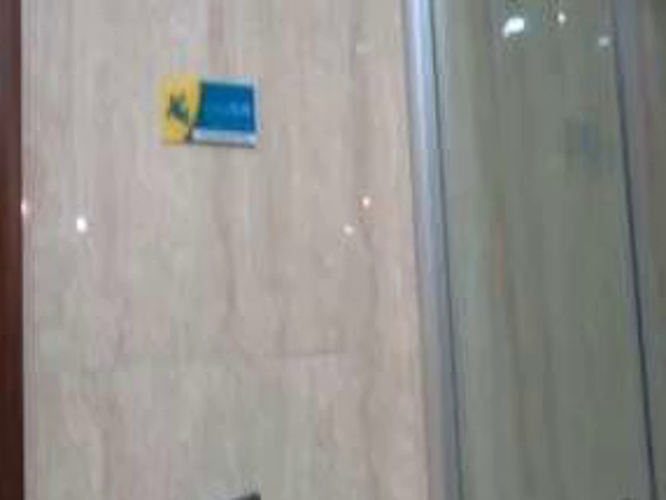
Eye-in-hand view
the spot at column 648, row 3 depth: 70.8 cm
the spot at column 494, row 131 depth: 100.7 cm
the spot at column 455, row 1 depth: 106.5 cm
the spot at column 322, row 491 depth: 96.7 cm
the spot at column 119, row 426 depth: 89.2 cm
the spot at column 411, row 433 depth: 102.0 cm
